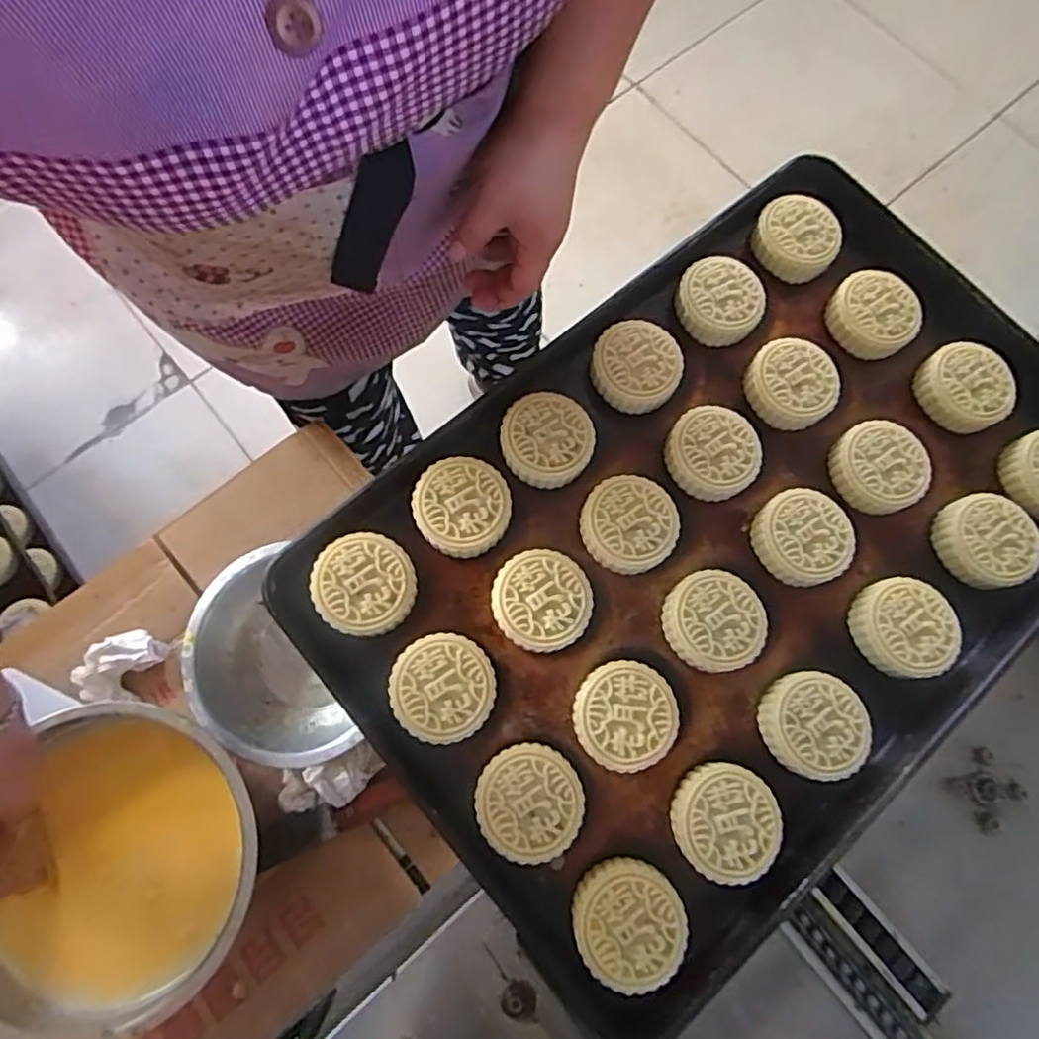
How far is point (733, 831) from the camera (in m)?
0.426
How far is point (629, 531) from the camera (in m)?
0.477
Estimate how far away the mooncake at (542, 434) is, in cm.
50.1
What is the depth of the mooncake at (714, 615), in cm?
47.4
